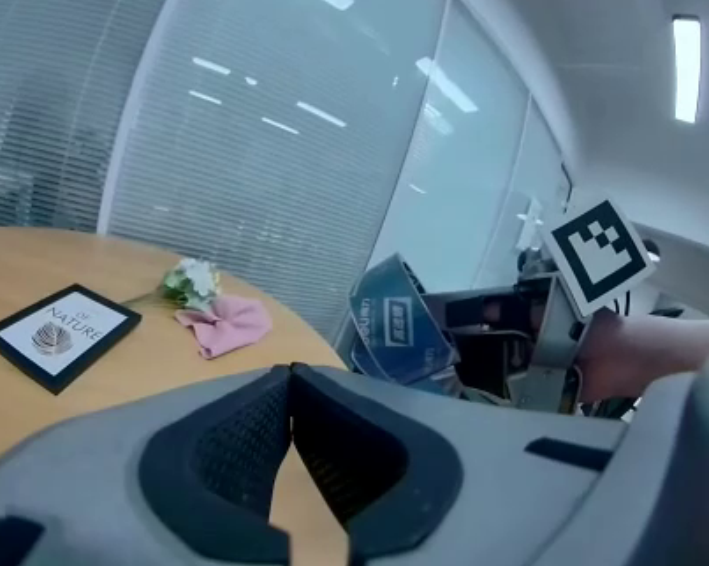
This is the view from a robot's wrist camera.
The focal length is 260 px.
Q1. distance camera the tape near (398, 326)
Round it.
A1. 18 cm

Q2. Along the viewing direction, how far away is the surface at (192, 118)? Round it.
A2. 60 cm

Q3. I want to know how far the surface at (380, 36) is from the camera. Round it.
A3. 82 cm

Q4. Which one is closer up, the surface at (132, 285) or the surface at (433, 289)?
A4. The surface at (132, 285)

Q5. the depth at the surface at (65, 375)? Round it.
A5. 20 cm

Q6. Between the tape near (398, 326) and the surface at (132, 285), how far is it? Round it.
A6. 56 cm

